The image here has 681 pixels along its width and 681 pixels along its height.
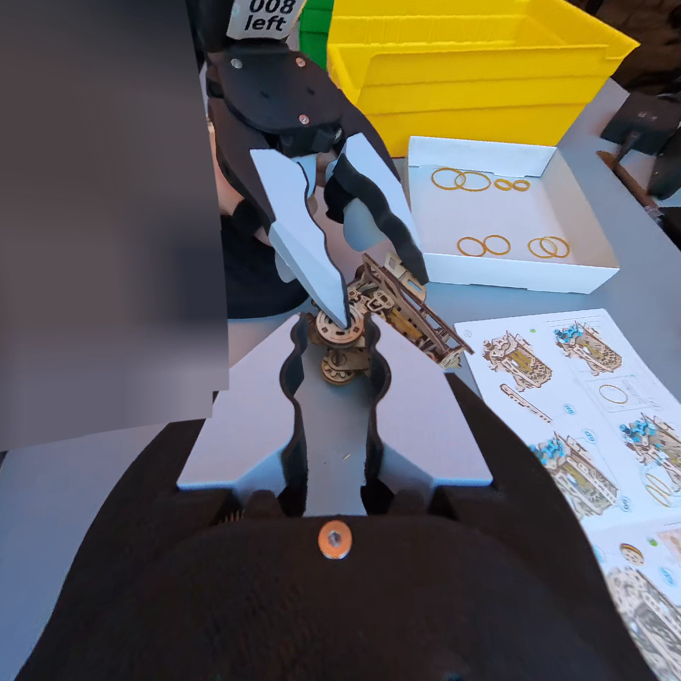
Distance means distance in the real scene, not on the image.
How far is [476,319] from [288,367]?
0.669 feet

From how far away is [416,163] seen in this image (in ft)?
1.15

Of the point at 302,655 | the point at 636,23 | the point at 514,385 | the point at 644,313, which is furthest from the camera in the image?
the point at 636,23

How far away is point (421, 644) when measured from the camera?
3.9cm

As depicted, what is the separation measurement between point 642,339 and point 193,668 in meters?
0.34

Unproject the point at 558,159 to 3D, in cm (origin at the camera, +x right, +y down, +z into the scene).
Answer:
(24.5, -20.4, 32.2)

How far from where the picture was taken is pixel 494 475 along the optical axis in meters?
0.06

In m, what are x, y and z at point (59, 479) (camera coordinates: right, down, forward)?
(-0.178, 0.088, 0.180)

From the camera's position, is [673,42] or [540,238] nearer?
[540,238]

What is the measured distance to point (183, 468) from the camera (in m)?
0.07

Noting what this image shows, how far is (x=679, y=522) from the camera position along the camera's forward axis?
0.17 metres

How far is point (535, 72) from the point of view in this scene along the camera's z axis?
0.982 feet

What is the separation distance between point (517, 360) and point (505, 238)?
0.471ft

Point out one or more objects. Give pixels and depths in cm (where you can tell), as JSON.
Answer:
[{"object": "round wooden wheel", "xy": [337, 330], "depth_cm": 16.4}, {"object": "white tray", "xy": [575, 265]}, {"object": "yellow bin", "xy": [460, 73], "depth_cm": 29.0}, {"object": "open instruction booklet", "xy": [589, 405], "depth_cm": 21.0}]

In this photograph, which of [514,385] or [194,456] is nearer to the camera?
[194,456]

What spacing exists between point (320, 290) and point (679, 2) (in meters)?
5.98

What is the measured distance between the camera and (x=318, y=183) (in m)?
0.21

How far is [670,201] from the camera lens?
338mm
